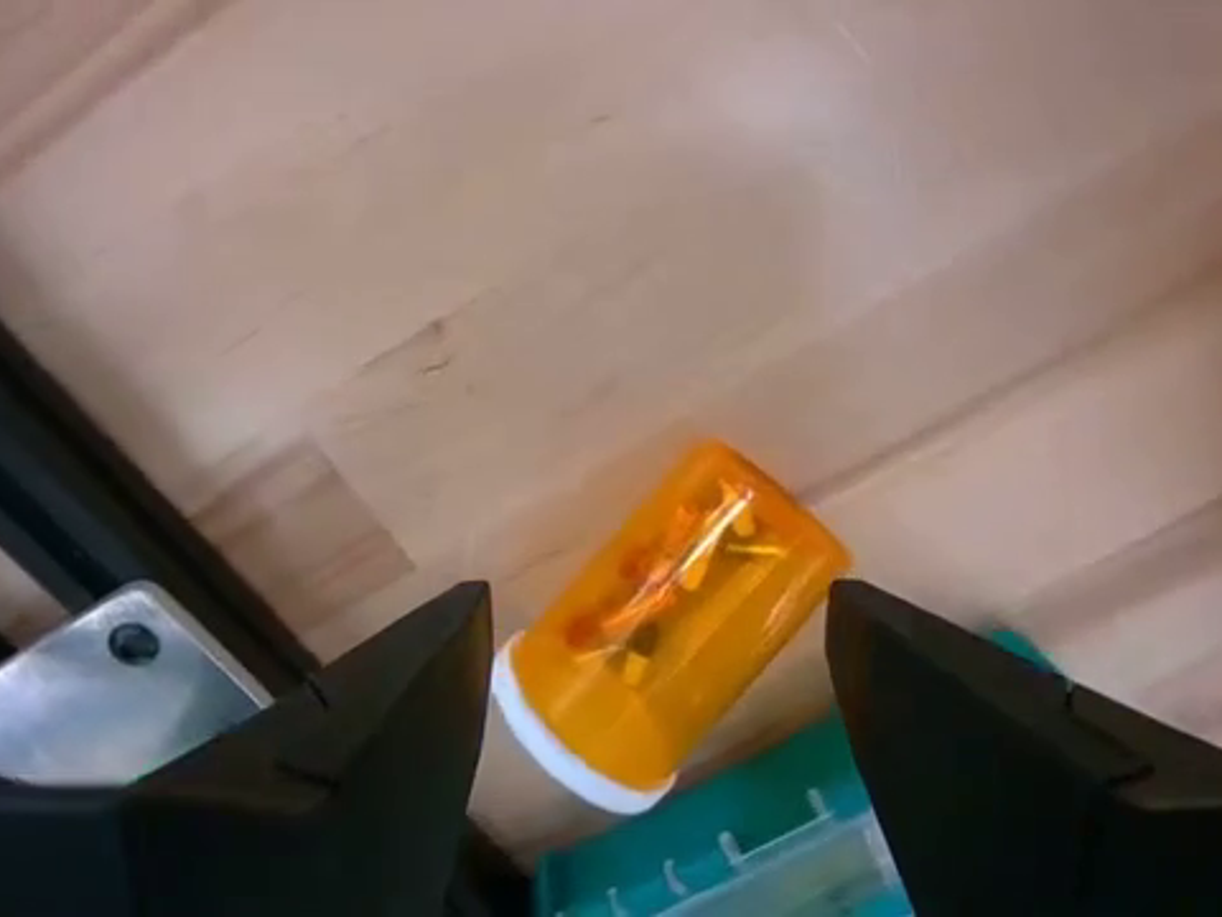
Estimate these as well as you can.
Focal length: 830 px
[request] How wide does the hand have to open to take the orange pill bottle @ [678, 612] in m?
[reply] 0.044m.
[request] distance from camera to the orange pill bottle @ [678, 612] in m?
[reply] 0.184m.
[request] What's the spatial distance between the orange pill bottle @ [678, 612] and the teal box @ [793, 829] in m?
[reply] 0.054m.
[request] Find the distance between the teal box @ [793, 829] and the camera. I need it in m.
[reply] 0.183m.
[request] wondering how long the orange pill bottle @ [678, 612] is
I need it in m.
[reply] 0.074m.
